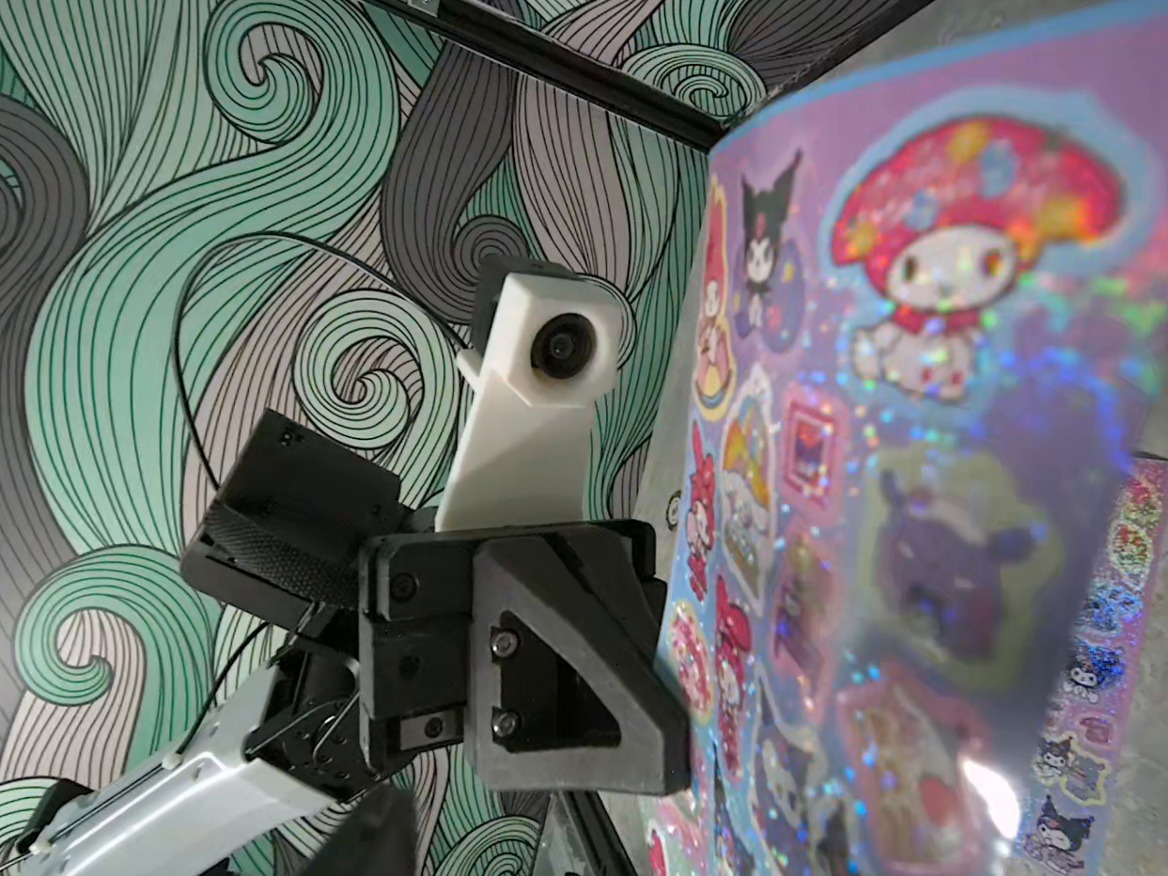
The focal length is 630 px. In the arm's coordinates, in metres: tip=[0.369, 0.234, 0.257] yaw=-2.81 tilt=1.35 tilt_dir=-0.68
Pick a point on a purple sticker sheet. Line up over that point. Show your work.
Purple sticker sheet: at (1089, 711)
Spot straight below the gripper: (739, 817)
Gap right in the image ~ -0.079 m (measured parallel to the ground, though from here the point appears right of the landing spot)
Gap up in the image ~ 0.040 m
Image right, in the arm's axes = (cos(yaw), sin(yaw)) = (cos(-2.81), sin(-2.81)) = (-0.946, -0.326)
Image up, in the arm's axes = (-sin(yaw), cos(yaw)) = (0.326, -0.946)
Move = gap right * image right + gap up * image up = -0.079 * (-0.946, -0.326) + 0.040 * (0.326, -0.946) = (0.088, -0.012) m
Goal = tip + move = (0.369, 0.234) + (0.088, -0.012) = (0.457, 0.222) m
Length of the move = sqrt(0.088**2 + (-0.012)**2) = 0.089 m
Lined up to begin with (within 0.02 m)? 0.089 >= 0.02, so no
